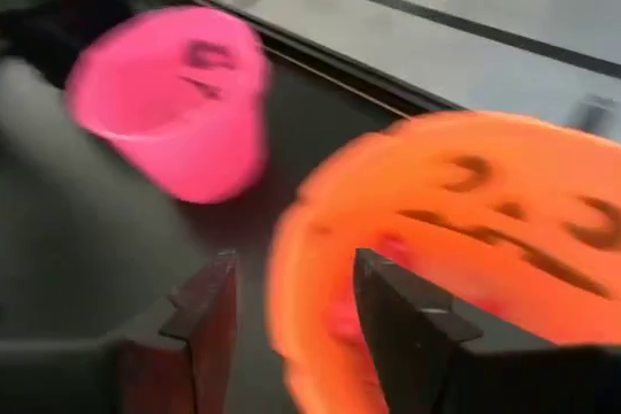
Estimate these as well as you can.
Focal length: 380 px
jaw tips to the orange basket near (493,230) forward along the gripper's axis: 9.7 centimeters
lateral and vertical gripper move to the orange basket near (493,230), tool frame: right by 12.1 centimeters; down by 3.2 centimeters
